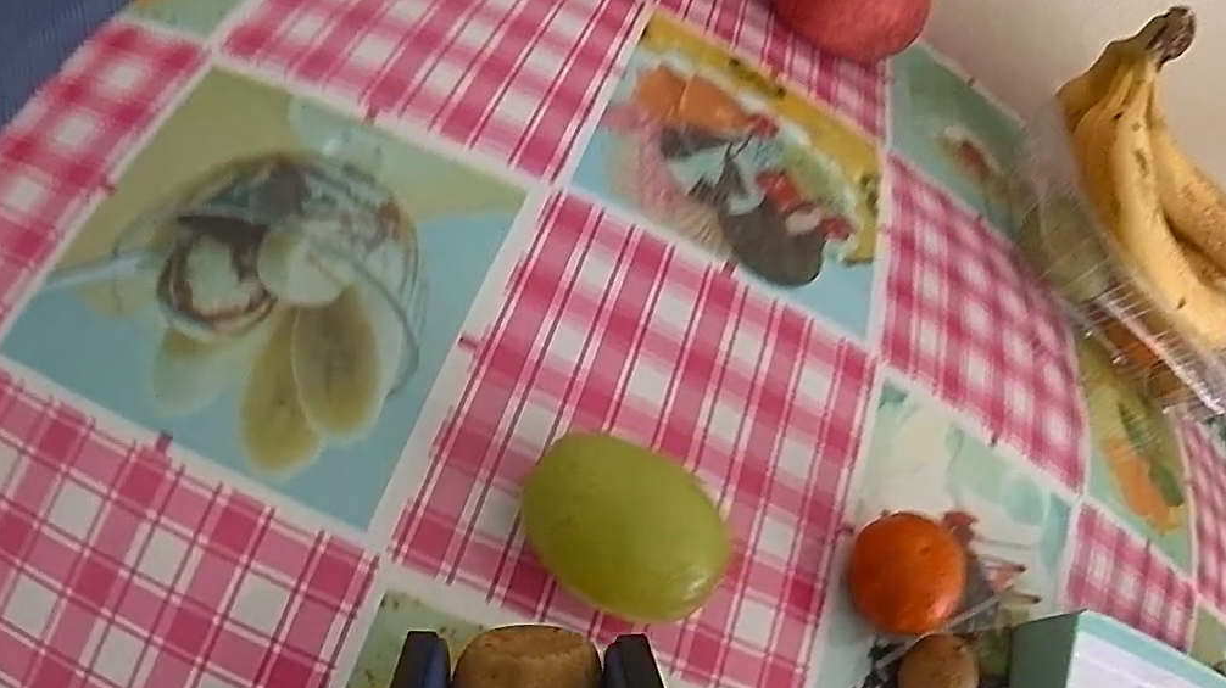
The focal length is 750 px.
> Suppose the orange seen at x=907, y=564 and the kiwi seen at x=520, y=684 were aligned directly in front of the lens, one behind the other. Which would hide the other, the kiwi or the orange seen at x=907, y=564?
the kiwi
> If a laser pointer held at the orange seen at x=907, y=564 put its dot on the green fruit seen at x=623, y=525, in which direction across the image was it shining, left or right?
left
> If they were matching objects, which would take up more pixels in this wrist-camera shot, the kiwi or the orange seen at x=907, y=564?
the kiwi
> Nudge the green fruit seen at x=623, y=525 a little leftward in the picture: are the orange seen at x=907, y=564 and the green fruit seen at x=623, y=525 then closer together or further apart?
further apart
